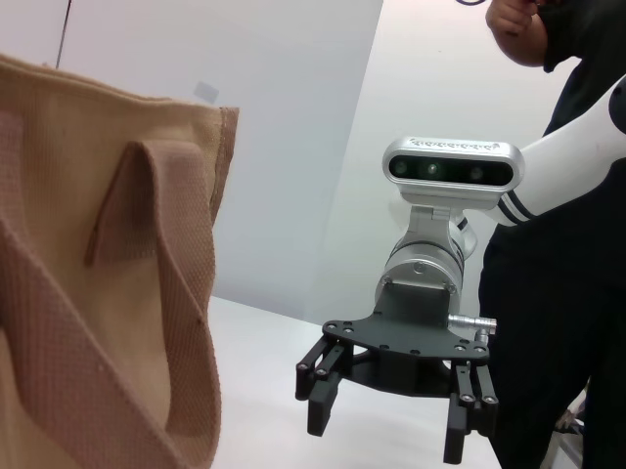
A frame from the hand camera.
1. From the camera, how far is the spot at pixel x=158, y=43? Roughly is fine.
roughly 30 in
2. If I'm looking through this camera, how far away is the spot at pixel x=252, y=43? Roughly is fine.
roughly 30 in
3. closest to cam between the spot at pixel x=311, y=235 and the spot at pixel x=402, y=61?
the spot at pixel x=311, y=235
